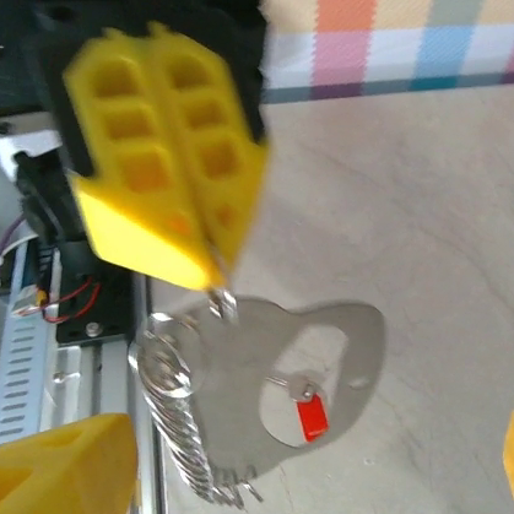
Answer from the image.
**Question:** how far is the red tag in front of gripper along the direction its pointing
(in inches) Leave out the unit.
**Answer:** 9.6

